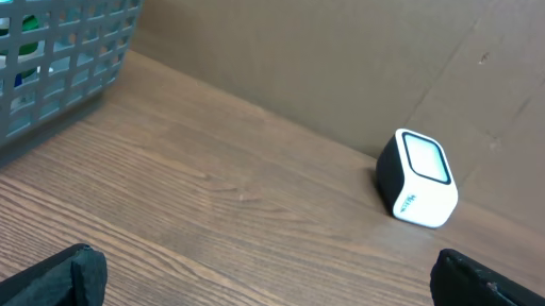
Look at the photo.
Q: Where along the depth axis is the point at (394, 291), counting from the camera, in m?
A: approx. 0.364 meters
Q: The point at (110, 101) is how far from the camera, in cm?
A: approx. 45.1 centimeters
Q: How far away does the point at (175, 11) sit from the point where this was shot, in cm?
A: approx. 60.0 centimeters
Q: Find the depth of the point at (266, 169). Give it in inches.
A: approx. 18.2 inches
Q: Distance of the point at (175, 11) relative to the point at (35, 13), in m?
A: approx. 0.413 meters
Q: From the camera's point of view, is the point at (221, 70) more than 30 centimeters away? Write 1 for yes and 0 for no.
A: 1
